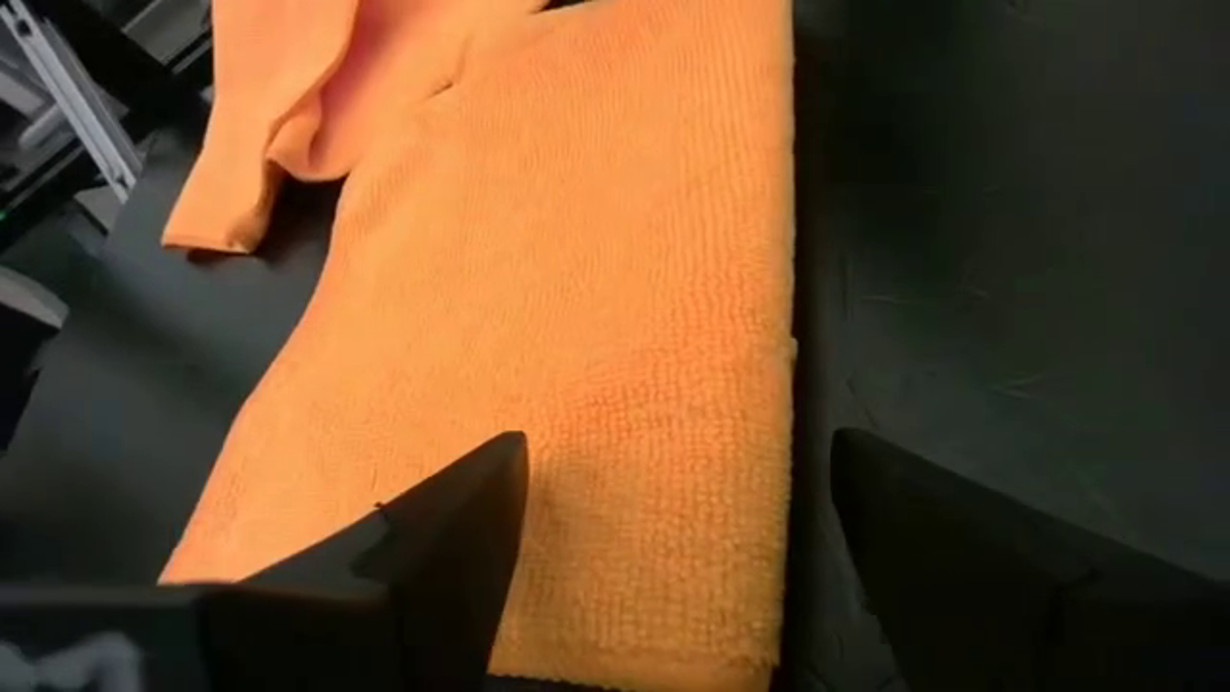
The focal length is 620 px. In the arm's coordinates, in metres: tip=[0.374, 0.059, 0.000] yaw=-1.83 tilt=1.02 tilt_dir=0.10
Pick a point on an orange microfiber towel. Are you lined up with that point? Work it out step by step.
Orange microfiber towel: pixel (552, 296)
Going straight down, the gripper lands at: (687, 464)
Error right in the image ≈ -0.033 m
Error up in the image ≈ 0.050 m
Image right, in the arm's axes = (cos(yaw), sin(yaw)) = (cos(-1.83), sin(-1.83)) = (-0.256, -0.967)
Image up, in the arm's axes = (-sin(yaw), cos(yaw)) = (0.967, -0.256)
Move = error right × image right + error up × image up = -0.033 × (-0.256, -0.967) + 0.050 × (0.967, -0.256) = (0.057, 0.019) m
New position = tip + move = (0.374, 0.059) + (0.057, 0.019) = (0.431, 0.078) m
Distance to move = √(0.057² + 0.019²) = 0.060 m
Lined up (within 0.02 m)? 0.060 ≥ 0.02, so no
